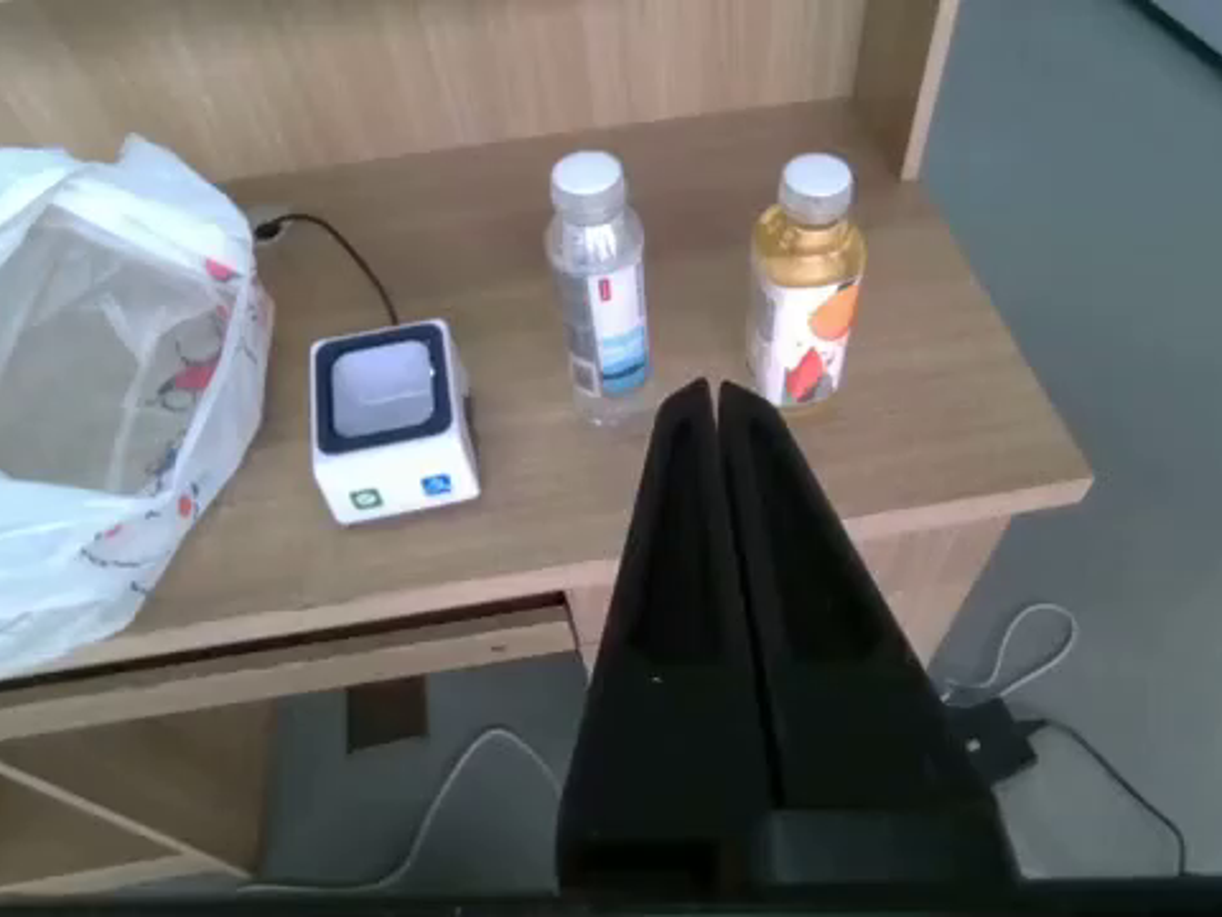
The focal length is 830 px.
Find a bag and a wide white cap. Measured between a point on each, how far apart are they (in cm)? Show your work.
Bag: at (64, 291), depth ≈ 59.5 cm
Wide white cap: at (815, 179), depth ≈ 44.3 cm
Difference across the image ≈ 51.0 cm
Depth difference = 59.5 − 44.3 = 15.2 cm
Straight-line distance = √(difference across the image² + depth difference²) = √(51.0² + 15.2²) = 53.2 cm
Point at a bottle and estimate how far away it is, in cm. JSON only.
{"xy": [805, 240], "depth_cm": 46.1}
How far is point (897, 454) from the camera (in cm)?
55.6
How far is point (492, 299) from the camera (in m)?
0.658
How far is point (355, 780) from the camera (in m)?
1.135
